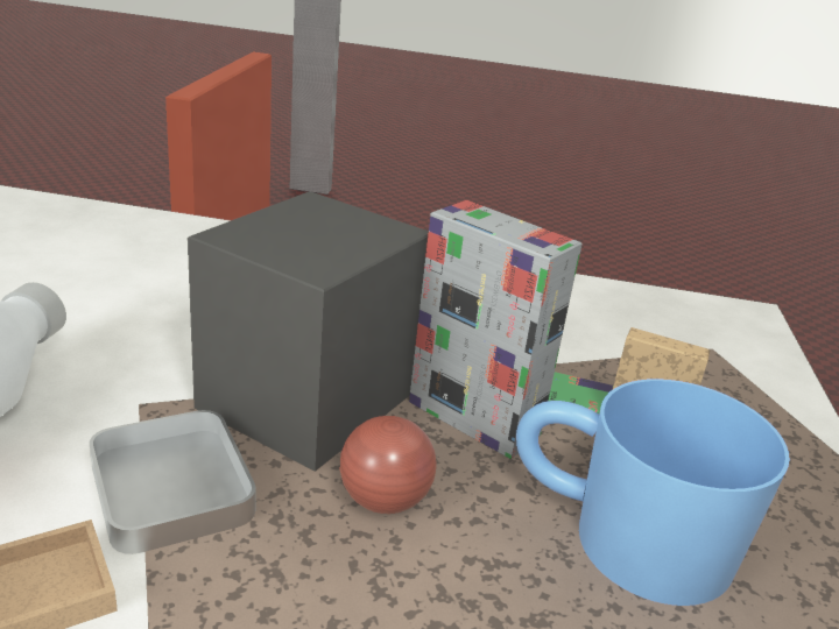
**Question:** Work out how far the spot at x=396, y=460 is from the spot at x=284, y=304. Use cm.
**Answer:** 8

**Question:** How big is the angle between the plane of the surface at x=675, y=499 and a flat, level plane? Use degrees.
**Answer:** 87

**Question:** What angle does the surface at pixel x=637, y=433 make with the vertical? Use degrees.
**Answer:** 3

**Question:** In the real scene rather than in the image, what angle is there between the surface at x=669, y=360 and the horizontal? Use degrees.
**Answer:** 90

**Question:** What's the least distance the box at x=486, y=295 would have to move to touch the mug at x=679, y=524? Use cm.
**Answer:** 2

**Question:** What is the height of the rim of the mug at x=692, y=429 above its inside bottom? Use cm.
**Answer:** 6

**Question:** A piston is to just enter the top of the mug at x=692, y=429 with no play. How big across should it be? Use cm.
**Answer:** 7

